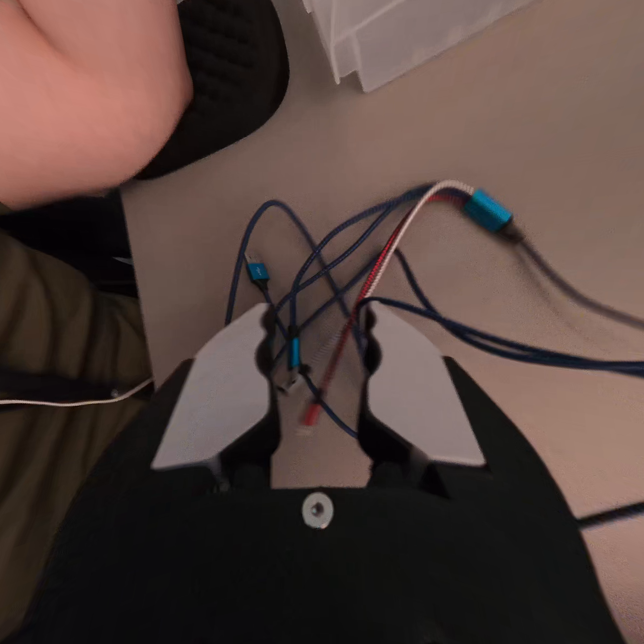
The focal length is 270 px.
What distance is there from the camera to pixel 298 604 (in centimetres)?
4.0

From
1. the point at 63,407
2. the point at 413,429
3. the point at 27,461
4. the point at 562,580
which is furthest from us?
the point at 63,407

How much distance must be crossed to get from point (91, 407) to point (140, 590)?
28.3 cm

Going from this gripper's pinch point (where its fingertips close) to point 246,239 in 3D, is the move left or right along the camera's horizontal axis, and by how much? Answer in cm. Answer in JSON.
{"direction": "left", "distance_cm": 5.9}

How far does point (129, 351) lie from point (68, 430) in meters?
0.085

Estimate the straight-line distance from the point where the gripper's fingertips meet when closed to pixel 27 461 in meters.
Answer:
0.264

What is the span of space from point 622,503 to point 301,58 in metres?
0.365

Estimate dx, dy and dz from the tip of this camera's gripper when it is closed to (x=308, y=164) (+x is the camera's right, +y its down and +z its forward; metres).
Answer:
(-0.010, -0.116, 0.065)

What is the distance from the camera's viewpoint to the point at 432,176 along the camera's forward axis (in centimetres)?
18.5

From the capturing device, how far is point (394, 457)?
0.068 metres

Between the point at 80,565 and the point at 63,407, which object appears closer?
the point at 80,565

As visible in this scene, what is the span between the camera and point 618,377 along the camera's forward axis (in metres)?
0.152

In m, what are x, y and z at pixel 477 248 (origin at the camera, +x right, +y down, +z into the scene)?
(0.101, -0.048, 0.175)

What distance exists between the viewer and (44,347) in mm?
231

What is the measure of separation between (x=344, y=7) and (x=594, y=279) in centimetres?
20.3

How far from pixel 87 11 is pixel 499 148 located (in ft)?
0.852

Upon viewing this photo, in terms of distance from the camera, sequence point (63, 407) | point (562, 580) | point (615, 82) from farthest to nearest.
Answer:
point (63, 407), point (615, 82), point (562, 580)

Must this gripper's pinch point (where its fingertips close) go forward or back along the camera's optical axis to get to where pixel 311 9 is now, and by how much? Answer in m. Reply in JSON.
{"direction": "forward", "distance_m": 0.037}

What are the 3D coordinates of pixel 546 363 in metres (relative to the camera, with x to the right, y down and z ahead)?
(0.131, 0.024, 0.158)

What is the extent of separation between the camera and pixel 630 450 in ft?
0.488

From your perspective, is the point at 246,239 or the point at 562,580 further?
the point at 246,239

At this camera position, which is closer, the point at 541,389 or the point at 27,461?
the point at 541,389

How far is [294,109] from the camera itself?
215mm

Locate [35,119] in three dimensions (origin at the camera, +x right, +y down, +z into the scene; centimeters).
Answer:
(-19.1, -13.5, 18.0)

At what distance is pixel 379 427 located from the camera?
70 mm

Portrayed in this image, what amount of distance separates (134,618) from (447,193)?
0.726 feet

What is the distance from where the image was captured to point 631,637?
0.145 metres
